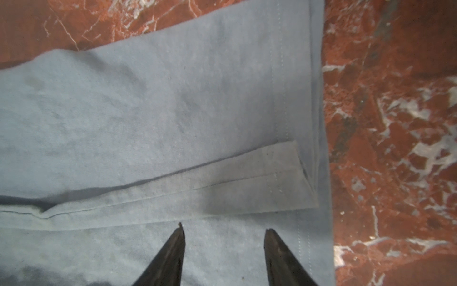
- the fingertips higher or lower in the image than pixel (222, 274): Higher
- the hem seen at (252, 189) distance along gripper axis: 2.5 centimetres
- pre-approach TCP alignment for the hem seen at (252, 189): Right: 2.2 centimetres, up: 1.1 centimetres
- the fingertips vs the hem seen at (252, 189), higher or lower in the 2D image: Lower
